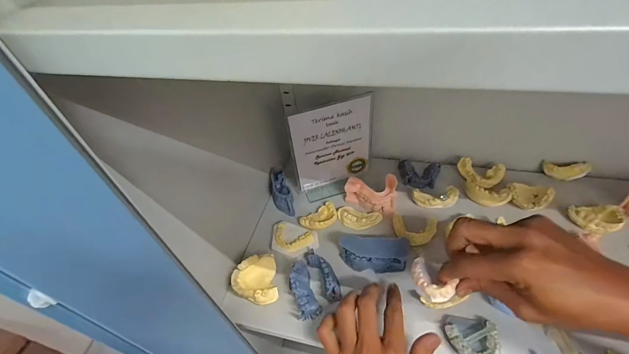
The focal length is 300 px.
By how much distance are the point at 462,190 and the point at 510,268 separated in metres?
0.279

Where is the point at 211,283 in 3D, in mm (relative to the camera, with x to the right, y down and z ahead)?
(-128, 131, 364)

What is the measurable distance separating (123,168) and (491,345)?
1.357 ft

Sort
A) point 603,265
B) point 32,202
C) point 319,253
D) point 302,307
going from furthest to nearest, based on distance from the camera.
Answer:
1. point 319,253
2. point 302,307
3. point 603,265
4. point 32,202

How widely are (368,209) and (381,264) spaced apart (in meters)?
0.112

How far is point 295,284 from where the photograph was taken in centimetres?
39.6

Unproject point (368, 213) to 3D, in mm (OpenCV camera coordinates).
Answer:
(91, 60, 493)

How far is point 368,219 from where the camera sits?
46.7cm

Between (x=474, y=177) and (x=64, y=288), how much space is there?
54.1cm

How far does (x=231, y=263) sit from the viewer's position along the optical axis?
1.364 feet

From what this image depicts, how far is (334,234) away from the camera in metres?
0.470

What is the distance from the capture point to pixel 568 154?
0.630m

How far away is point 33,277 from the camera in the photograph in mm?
159

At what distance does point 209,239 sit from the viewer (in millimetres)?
369

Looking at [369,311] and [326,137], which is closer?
[369,311]

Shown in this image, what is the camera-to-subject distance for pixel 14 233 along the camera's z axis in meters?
0.148

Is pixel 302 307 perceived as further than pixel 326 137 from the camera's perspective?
No

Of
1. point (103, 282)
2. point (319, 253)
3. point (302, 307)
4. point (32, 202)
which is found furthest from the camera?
point (319, 253)

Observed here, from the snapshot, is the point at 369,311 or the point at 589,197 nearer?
the point at 369,311

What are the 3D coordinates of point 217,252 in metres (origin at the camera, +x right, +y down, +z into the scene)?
(-0.126, 0.097, 0.383)

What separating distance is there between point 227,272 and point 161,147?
0.657 ft

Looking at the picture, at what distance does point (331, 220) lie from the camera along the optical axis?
1.551 feet

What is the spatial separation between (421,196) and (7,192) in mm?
477
